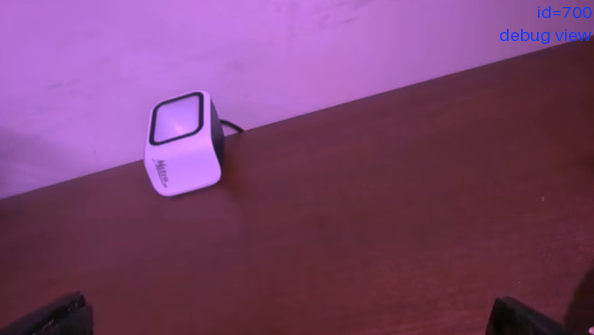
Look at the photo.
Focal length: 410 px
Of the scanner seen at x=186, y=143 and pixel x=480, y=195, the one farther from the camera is the scanner seen at x=186, y=143.
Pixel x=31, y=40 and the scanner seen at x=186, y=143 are 29.1 centimeters apart.
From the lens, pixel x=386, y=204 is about 39.1 centimeters away.
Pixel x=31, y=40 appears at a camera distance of 56.4 centimeters.
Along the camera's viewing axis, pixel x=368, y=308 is 29.6 centimeters out.
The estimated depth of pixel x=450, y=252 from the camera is 31.9 centimeters.
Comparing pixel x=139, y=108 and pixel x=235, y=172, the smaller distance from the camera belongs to pixel x=235, y=172.
